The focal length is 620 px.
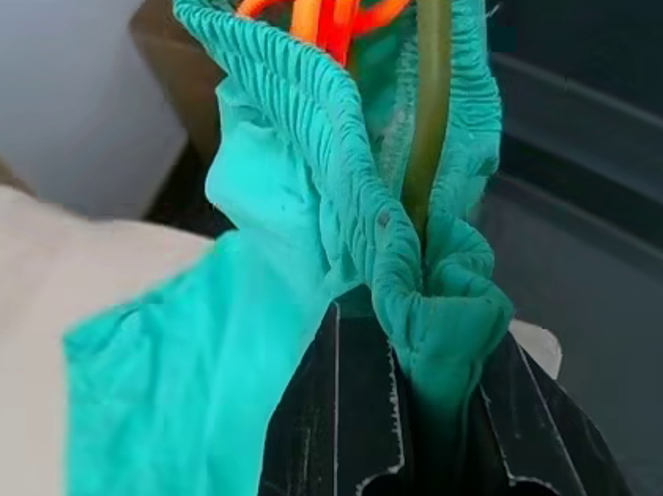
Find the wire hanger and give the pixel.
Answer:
(429, 59)

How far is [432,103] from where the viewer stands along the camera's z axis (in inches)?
3.48

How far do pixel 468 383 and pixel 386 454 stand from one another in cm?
1.3

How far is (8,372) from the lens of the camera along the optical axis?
36.0 cm

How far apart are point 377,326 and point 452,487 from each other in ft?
0.07

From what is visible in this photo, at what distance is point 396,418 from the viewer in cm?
6.2

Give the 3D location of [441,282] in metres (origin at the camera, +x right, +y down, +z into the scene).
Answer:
(0.013, 0.004, 0.074)

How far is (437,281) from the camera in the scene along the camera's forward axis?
75 millimetres

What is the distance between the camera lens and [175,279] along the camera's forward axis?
0.38 meters

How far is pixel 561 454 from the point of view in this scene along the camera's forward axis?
6.0 centimetres

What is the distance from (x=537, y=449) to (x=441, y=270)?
24 mm

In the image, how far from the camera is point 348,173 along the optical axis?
0.290 feet

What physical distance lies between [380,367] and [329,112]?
0.04 metres

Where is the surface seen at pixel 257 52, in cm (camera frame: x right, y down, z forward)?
(-1.2, -3.3, 10.8)

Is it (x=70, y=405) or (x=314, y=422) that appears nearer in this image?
(x=314, y=422)

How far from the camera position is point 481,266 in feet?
0.25

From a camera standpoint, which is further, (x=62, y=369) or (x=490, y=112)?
(x=62, y=369)

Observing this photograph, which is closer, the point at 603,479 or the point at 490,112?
the point at 603,479
